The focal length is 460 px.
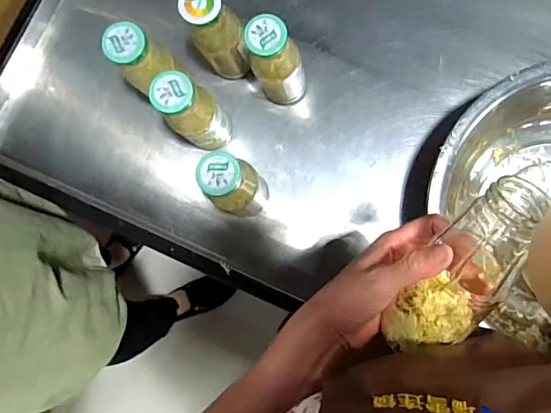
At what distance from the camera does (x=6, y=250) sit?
0.679 m

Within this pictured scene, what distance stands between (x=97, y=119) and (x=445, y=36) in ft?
1.778

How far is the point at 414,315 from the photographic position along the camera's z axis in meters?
0.332

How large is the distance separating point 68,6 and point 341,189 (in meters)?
0.496

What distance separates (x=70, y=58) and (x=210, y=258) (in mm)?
380

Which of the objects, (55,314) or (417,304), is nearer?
(417,304)

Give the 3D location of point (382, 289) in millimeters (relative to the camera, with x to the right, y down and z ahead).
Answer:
(77, 58, 321)

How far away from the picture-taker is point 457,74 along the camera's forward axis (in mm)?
651

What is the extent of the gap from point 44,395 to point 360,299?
2.006 feet

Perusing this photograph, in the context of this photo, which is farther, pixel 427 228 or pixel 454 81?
pixel 454 81

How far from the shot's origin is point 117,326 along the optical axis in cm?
88.0

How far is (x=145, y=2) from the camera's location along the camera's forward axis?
0.747 meters

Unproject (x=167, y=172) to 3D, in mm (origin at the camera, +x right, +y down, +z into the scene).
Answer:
(-154, -51, 725)

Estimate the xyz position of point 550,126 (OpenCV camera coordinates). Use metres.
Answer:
(0.396, -0.115, 0.612)

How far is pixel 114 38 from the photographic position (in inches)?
22.09

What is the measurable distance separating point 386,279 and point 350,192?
0.362 meters

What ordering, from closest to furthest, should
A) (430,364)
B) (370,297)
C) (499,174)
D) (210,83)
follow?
1. (430,364)
2. (370,297)
3. (499,174)
4. (210,83)

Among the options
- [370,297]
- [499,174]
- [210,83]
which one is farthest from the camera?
[210,83]

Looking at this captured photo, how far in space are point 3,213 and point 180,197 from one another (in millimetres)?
236

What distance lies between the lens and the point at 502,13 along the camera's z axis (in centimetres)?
65.7

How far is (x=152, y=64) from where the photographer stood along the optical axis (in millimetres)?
586

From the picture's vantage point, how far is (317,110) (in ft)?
2.264

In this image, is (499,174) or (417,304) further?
(499,174)
